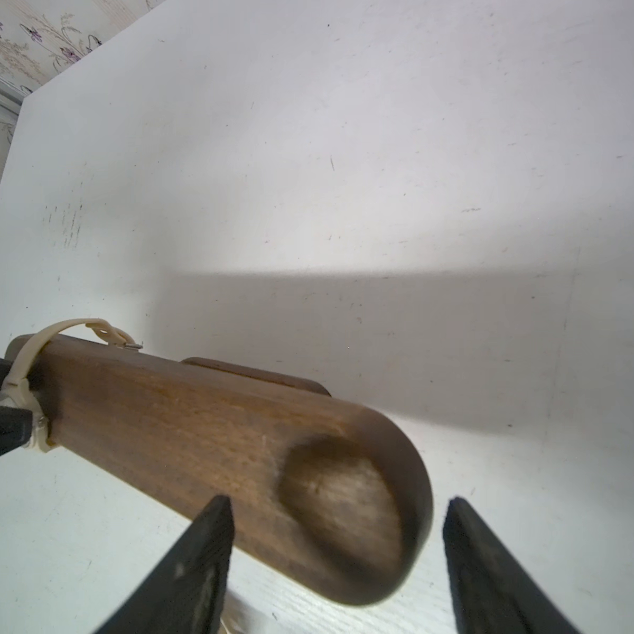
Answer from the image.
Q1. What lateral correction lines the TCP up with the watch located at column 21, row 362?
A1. From here, 15.6 centimeters left.

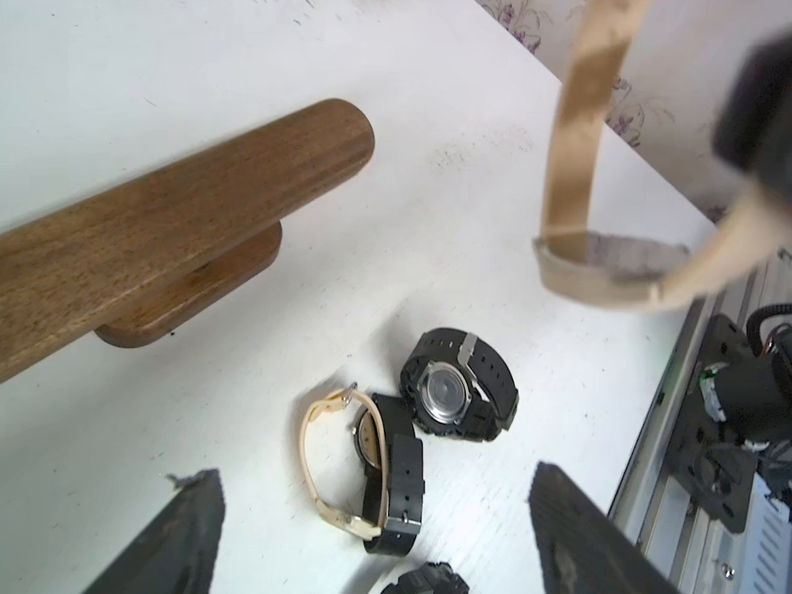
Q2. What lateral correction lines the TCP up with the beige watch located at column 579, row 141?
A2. From here, 4.7 centimeters right.

